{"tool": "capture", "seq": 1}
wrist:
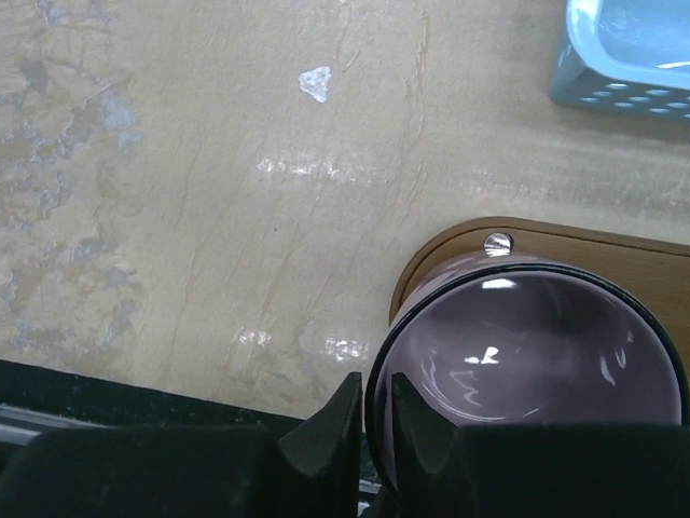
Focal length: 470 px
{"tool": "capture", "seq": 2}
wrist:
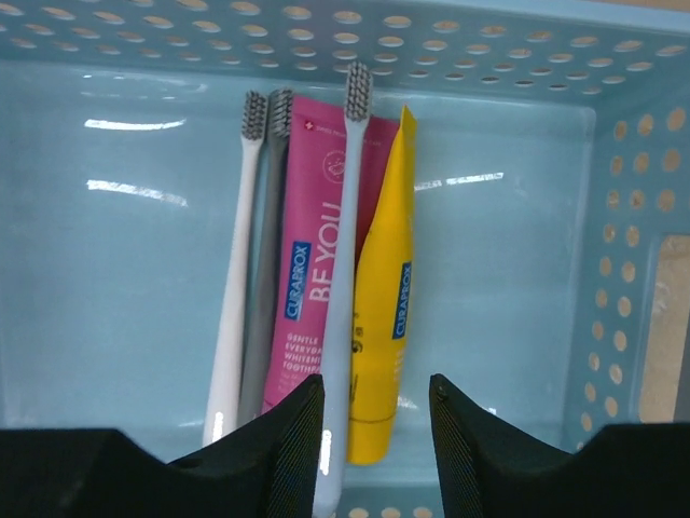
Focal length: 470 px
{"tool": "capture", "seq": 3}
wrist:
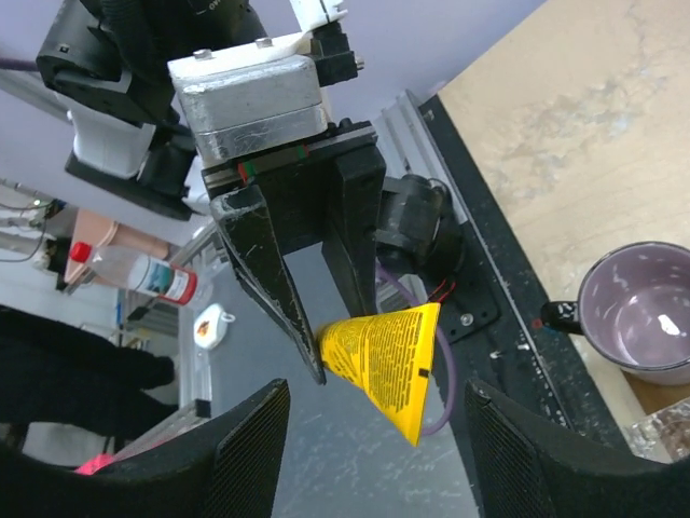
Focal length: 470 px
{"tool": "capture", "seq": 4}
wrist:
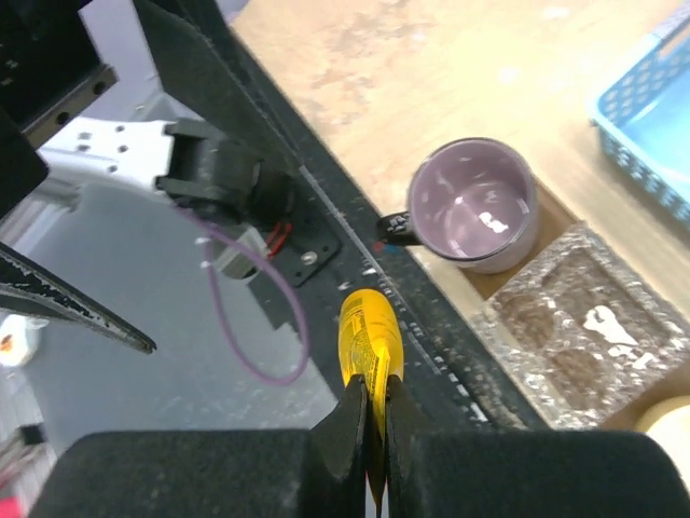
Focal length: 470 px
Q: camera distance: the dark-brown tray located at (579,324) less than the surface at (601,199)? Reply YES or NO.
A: YES
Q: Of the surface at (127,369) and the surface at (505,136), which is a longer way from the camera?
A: the surface at (127,369)
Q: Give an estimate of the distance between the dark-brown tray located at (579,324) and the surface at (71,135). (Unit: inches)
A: 16.3 inches
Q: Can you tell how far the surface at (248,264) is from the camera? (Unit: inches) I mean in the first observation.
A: 10.1 inches
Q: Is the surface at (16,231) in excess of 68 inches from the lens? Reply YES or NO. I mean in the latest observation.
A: NO
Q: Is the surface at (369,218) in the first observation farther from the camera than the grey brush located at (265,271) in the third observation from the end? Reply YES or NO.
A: YES
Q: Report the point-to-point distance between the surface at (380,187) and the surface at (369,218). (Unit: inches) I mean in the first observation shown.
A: 0.7 inches
